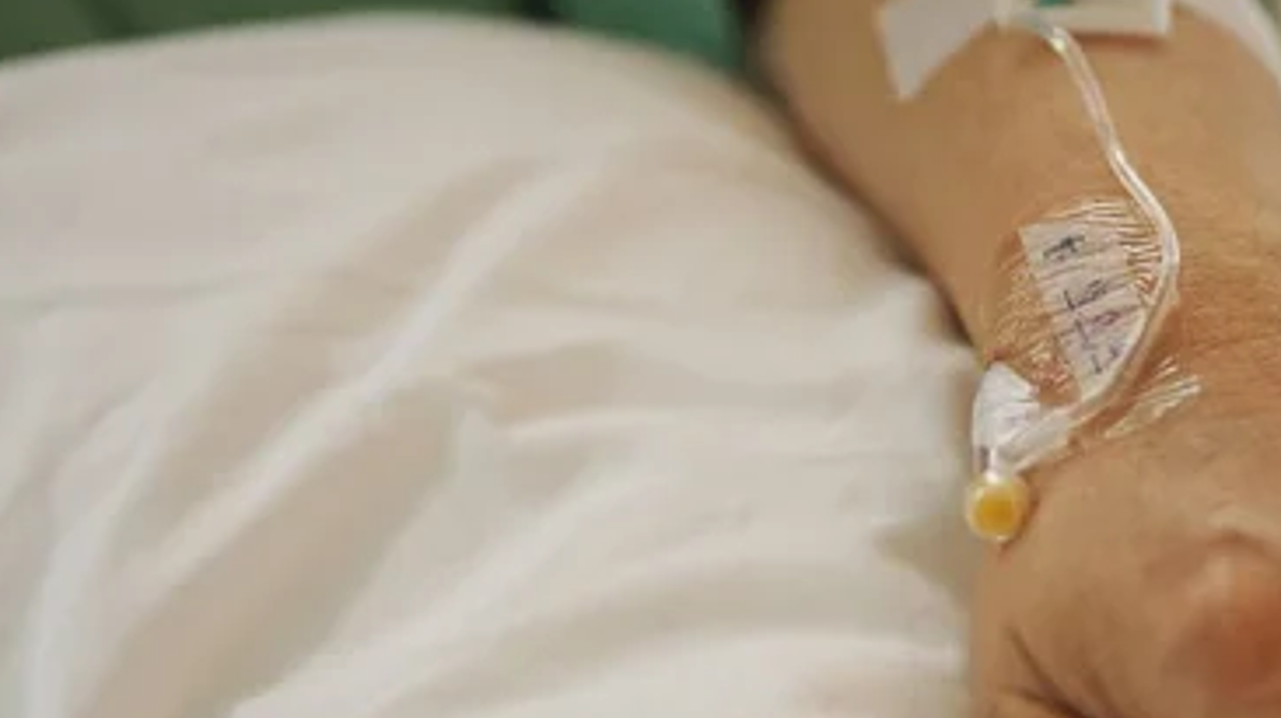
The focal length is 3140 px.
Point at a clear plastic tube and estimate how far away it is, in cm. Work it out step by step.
Pixel: (1163, 278)
Opposite edges: (1065, 446), (1079, 43)
Size in the image = √((1079 - 1065)² + (446 - 43)²) = 403 px
Actual size ≈ 6.0 cm
Depth = focal length · actual size / size in the image = 3140 · 6.0 / 403 = 46.7 cm
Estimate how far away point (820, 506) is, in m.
0.472
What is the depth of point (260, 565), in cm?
45.1
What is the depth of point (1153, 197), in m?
0.504
